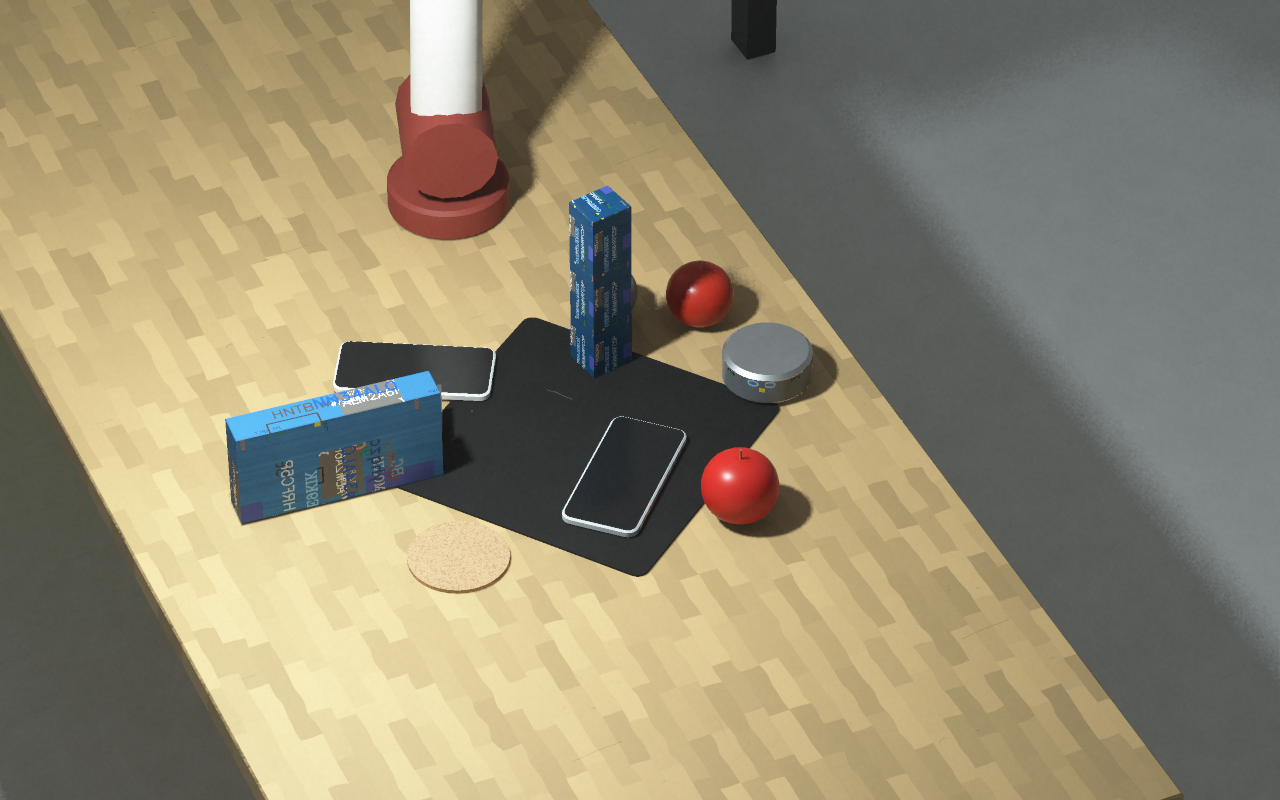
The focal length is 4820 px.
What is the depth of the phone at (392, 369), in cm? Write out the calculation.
Actual size ≈ 14.8 cm
Edges: (336, 367), (492, 374)
Size in pixels = sqrt((492 - 336)^2 + (374 - 367)^2) = 156 px
Distance = focal length * actual size / size in pixels = 4820 * 14.8 / 156 = 457.3 cm
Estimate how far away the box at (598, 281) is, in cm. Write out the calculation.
Actual size ≈ 5.7 cm
Edges: (570, 281), (631, 281)
Size in pixels = 631 - 570 = 61 px
Distance = focal length * actual size / size in pixels = 4820 * 5.7 / 61 = 450.4 cm
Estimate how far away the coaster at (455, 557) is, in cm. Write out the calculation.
Actual size ≈ 9.2 cm
Edges: (407, 557), (509, 557)
Size in pixels = 509 - 407 = 102 px
Distance = focal length * actual size / size in pixels = 4820 * 9.2 / 102 = 434.7 cm
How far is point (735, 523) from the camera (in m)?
4.357
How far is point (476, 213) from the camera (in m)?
4.674
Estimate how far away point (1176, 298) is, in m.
5.630
